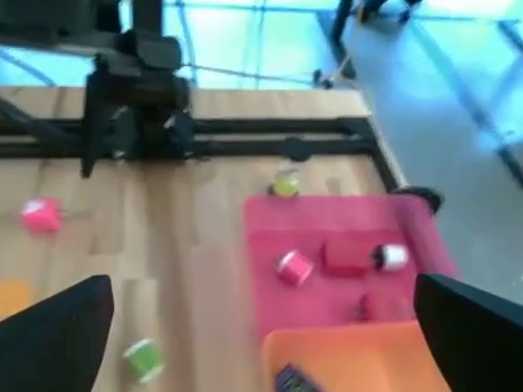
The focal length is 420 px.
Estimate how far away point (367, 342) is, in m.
0.484
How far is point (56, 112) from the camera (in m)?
0.723
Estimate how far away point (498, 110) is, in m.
2.442
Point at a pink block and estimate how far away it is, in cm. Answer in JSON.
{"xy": [40, 216], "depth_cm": 54.8}
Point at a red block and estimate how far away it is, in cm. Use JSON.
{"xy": [347, 257], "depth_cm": 55.7}
